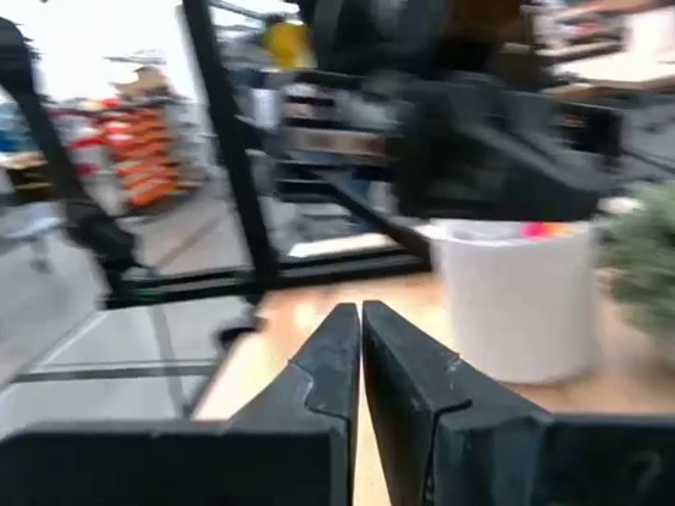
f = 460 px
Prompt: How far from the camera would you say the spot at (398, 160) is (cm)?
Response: around 19.8 cm

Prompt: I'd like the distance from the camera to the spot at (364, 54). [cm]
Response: around 25.6 cm

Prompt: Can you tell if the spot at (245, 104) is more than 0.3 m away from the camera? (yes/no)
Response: yes

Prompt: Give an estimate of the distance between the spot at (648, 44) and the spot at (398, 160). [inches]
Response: around 99.2 in

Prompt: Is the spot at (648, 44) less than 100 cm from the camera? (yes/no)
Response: no

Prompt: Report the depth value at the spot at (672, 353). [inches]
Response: around 12.6 in

